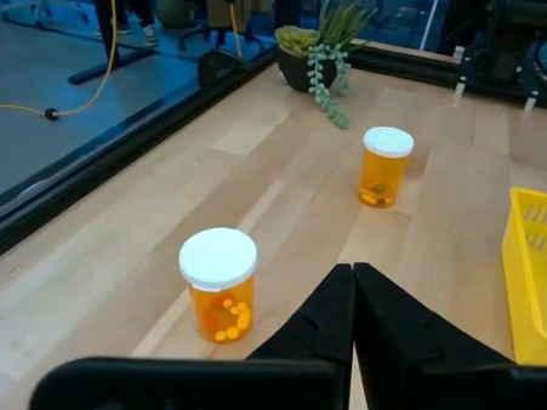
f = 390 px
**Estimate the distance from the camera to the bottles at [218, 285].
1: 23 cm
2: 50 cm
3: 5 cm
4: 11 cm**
1: 23 cm

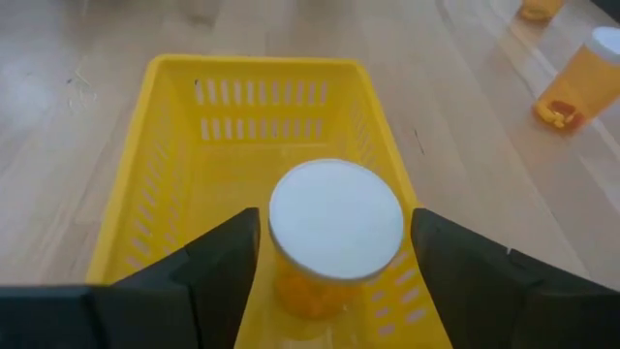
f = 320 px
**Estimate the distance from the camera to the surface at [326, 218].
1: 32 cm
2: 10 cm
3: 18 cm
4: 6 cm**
2: 10 cm

